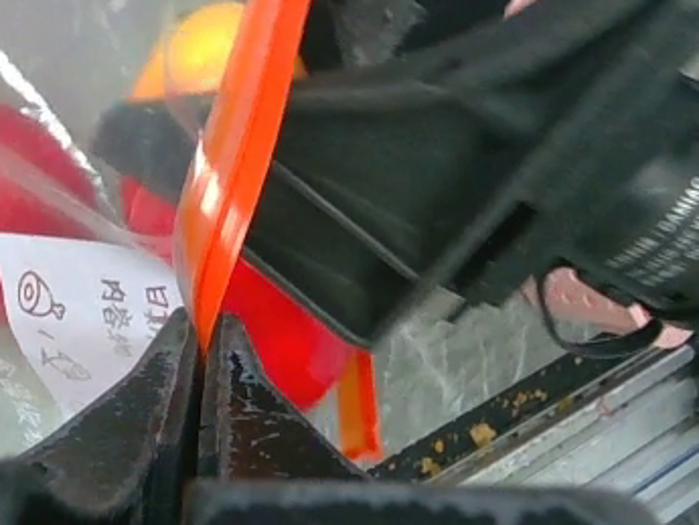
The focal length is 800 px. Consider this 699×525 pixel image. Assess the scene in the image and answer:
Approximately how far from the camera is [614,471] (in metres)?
0.483

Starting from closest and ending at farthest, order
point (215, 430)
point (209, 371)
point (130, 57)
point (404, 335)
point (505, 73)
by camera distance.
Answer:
point (215, 430)
point (209, 371)
point (505, 73)
point (130, 57)
point (404, 335)

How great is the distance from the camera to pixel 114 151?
178 mm

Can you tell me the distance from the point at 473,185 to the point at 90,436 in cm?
10.2

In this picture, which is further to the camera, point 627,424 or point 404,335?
point 627,424

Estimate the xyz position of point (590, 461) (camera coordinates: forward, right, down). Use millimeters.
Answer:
(474, 135, 112)

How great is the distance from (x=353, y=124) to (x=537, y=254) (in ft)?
0.166

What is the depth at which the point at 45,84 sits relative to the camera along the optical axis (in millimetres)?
331

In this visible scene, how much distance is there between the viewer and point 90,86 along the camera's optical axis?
34.0 cm

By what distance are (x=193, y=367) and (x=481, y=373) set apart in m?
0.342

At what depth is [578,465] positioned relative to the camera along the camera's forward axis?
47.0cm

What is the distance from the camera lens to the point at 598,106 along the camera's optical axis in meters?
0.144

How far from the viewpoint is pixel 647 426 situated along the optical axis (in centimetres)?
49.4

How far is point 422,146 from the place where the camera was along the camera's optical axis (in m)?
0.164

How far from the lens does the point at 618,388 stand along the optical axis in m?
0.486

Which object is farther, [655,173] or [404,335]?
[404,335]

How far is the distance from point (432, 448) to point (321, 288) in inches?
11.01

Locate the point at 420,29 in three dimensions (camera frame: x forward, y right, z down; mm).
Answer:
(219, 19, -64)

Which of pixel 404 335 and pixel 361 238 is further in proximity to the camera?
pixel 404 335

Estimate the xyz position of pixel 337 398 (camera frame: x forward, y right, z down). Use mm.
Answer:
(245, -4, 41)

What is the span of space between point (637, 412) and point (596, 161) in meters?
0.369

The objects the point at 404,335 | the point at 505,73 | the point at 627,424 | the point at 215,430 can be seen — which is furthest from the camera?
the point at 627,424

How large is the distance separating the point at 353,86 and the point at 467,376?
0.296 metres
